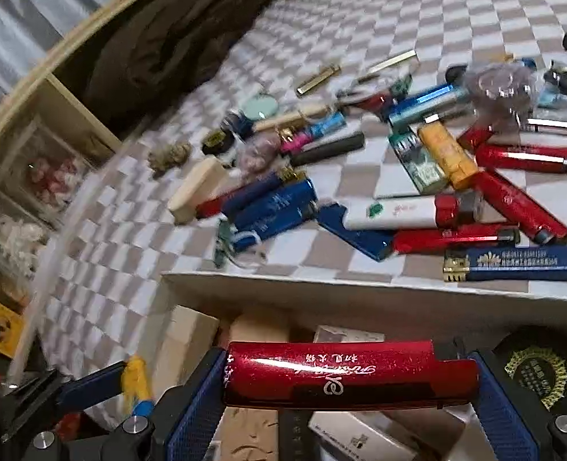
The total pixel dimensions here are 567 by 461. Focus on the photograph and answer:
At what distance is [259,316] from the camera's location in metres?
0.22

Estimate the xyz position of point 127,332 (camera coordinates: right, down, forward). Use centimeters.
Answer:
(-16.2, 9.8, 32.4)

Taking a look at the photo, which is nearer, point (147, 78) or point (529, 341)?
point (529, 341)

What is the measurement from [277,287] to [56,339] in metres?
0.47

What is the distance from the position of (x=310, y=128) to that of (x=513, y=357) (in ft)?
1.03

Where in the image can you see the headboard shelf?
[5, 106]

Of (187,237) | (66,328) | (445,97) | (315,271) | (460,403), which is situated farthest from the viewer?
(66,328)

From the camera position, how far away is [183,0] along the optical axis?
2.165 feet

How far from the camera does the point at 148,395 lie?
0.543ft

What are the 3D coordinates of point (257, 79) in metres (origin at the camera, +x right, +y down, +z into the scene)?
(-0.056, -0.270, 0.592)

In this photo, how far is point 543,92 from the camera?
222 millimetres

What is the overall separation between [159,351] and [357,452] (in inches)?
6.28

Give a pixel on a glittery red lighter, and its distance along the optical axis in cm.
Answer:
(348,375), 9.6 cm

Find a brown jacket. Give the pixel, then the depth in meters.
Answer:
(177,32), 0.650 meters

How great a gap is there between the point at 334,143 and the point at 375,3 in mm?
464

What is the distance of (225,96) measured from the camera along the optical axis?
612 mm

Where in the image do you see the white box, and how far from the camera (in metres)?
(382,291), 0.147 metres

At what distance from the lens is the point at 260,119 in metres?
0.47

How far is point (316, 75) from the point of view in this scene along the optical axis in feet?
1.65

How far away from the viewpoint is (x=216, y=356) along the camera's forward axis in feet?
0.35

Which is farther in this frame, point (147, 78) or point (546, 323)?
point (147, 78)
